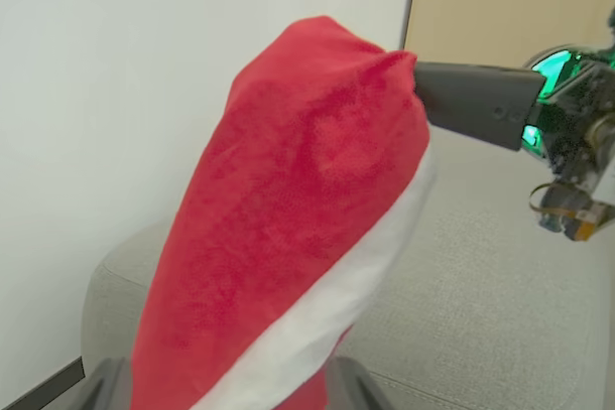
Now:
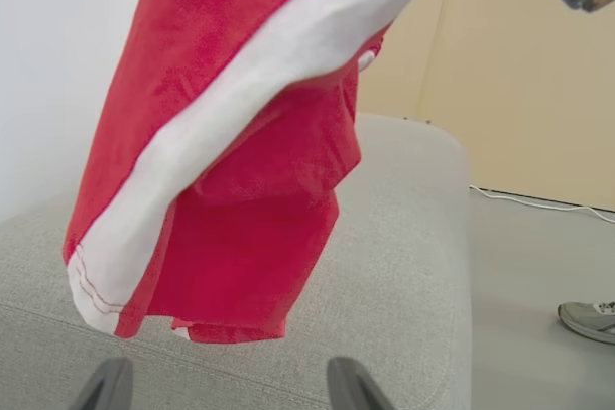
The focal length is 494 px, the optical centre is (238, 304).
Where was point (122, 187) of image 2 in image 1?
moved
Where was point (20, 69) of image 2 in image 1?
[175, 84]
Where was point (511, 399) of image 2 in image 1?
out of view
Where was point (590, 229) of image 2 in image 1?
out of view
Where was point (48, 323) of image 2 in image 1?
hidden
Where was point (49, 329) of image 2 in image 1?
hidden
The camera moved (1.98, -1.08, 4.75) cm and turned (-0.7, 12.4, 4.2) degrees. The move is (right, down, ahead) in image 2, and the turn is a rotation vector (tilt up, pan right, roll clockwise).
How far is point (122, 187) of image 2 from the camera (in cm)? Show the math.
Same point in image 1: it moved, so can't triangulate
Depth by eye ≈ 16.9 cm
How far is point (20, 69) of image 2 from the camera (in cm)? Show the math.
Same point in image 1: (175, 84)
Lens distortion: too large to triangulate
Depth by eye ≈ 73.9 cm
